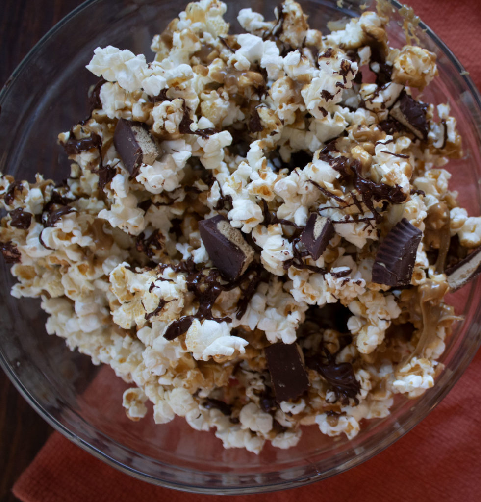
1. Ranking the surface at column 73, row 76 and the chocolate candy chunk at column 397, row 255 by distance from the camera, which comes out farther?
The surface at column 73, row 76.
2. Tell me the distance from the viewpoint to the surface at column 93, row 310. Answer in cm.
Approx. 37.7 cm.
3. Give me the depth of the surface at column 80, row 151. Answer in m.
Approx. 0.348 m.
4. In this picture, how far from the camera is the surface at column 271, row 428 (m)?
Approx. 0.388 m.
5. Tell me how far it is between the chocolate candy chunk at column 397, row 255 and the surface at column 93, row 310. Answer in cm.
Approx. 15.9 cm.
